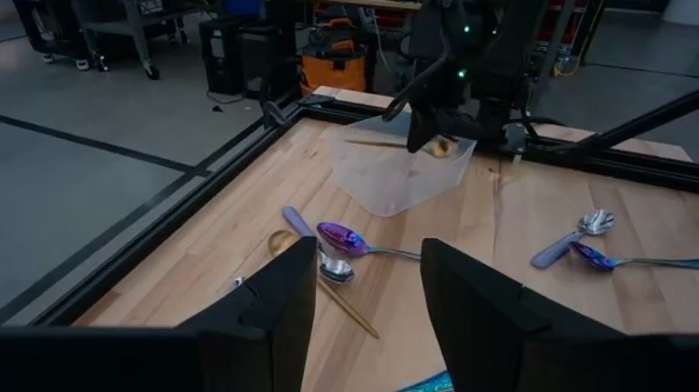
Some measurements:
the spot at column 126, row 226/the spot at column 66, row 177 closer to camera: The spot at column 126, row 226
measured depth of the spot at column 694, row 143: 8 ft
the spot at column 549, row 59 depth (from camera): 10 ft
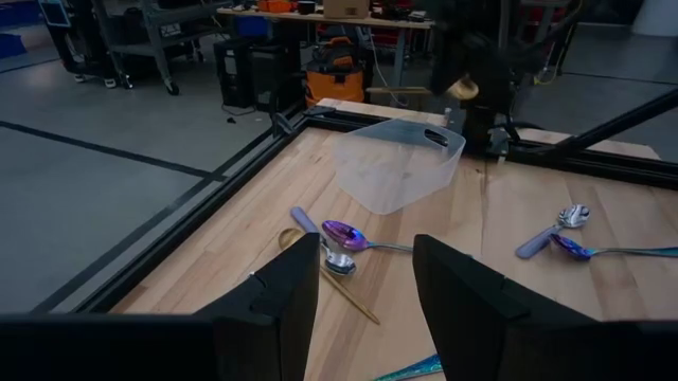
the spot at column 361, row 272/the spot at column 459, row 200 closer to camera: The spot at column 361, row 272
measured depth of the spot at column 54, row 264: 5 ft
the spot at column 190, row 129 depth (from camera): 9 ft
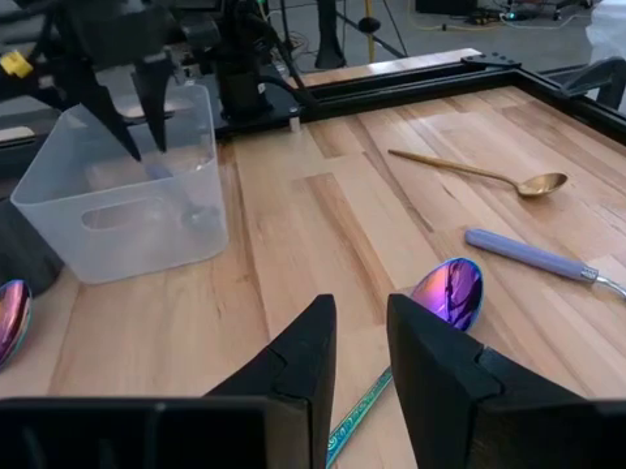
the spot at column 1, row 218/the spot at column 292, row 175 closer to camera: The spot at column 1, row 218
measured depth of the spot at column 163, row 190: 1 ft
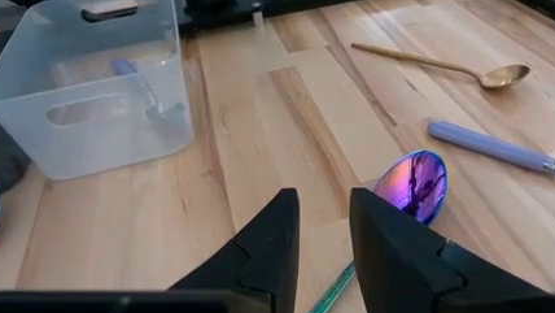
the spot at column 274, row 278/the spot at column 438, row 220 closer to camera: The spot at column 274, row 278
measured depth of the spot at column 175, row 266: 1 ft
